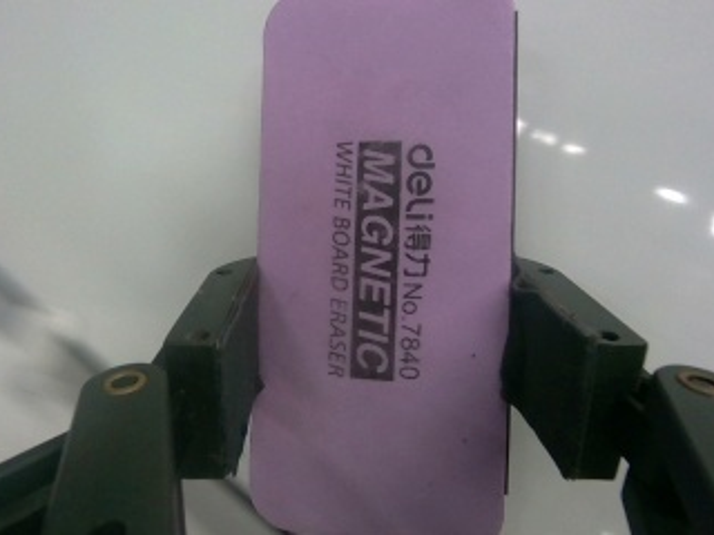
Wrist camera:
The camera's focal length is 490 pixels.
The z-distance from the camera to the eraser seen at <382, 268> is 8.6 cm.
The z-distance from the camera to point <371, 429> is 9.1 cm.
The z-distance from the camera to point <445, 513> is 9.2 cm.
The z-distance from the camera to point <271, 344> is 9.1 cm.
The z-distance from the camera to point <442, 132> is 8.4 cm.
